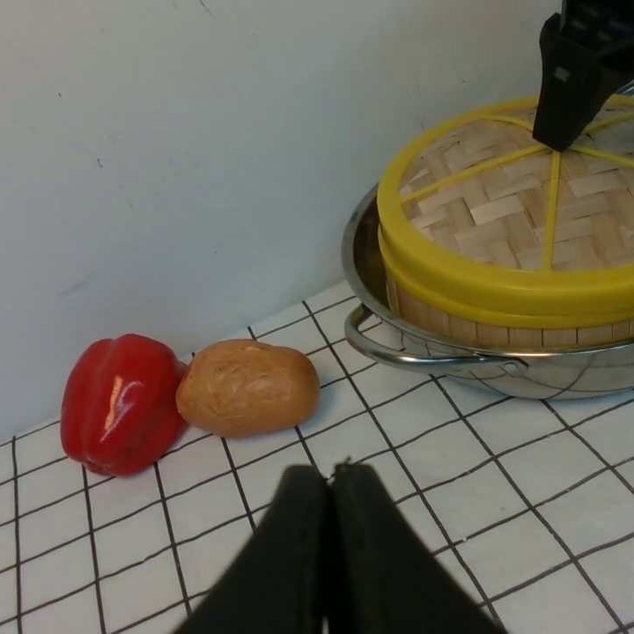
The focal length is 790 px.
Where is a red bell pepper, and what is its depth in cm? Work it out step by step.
Pixel: (121, 421)
Edges: (123, 335), (123, 475)
Size in the image = 475 - 335 = 140 px
True size ≈ 9.1 cm
Depth = focal length * true size / size in the image = 790 * 9.1 / 140 = 51.4 cm
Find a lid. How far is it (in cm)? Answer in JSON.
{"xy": [544, 239], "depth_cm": 45.6}
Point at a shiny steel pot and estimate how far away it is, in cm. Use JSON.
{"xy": [572, 372], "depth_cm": 43.9}
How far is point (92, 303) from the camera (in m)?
0.571
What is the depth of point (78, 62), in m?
0.484
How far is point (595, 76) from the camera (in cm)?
41.9
